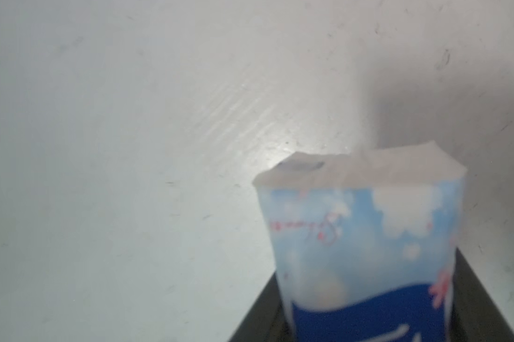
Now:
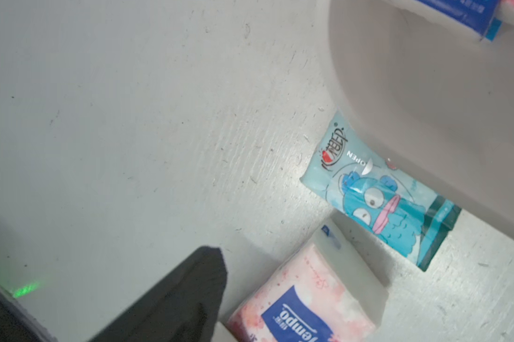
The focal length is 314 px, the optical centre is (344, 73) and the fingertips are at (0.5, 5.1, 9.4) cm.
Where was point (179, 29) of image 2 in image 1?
[331, 10]
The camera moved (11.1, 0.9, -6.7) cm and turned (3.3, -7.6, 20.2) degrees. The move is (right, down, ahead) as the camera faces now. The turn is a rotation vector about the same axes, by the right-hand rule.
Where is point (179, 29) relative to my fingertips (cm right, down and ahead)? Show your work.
Match in image 1: (331, 10)
Lens distortion: small
Without the rotation = (331, 10) rotated by (-3.3, 7.6, -20.2) degrees = (354, 29)
Shift in x = 354 - 179 = 175 px
Pixels from centre = 354 - 344 = 10 px
Depth = (focal length · move right - pixels from centre · move ahead) / shift = (314 · 11.1 - 10 · (-6.7)) / 175 = (3485.4 - (-67)) / 175 = 3552.4 / 175 = 20.3 cm
Right of the camera = (x - centre x) · depth / focal length = (179 - 344) · 20.3 / 314 = -10.7 cm
Down from the camera = (y - centre y) · depth / focal length = (29 - 73) · 20.3 / 314 = -2.8 cm
Offset = (right, down, depth) - fingertips = (-10.7, -2.8, 20.3) - (0.5, 5.1, 9.4) = (-11.2, -7.9, 10.9) cm
Between the fingers? no
